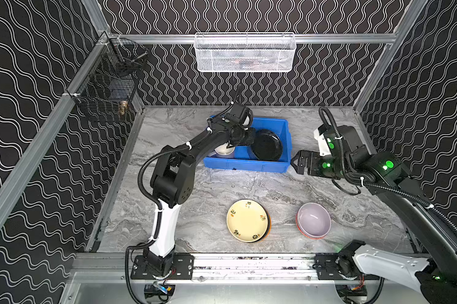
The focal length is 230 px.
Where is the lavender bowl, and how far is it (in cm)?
(313, 220), 83.1 cm
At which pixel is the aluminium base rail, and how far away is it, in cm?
(188, 268), 75.1 cm
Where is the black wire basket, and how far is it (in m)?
(106, 92), 0.952 m
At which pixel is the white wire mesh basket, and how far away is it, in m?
(272, 55), 0.963 m
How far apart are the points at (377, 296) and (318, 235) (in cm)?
23.3
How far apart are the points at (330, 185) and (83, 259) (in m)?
0.956
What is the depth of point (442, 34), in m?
0.749
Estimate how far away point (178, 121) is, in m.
1.167
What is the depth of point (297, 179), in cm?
96.4
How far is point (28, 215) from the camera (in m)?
0.589
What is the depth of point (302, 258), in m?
0.786
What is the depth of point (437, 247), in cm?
40.7
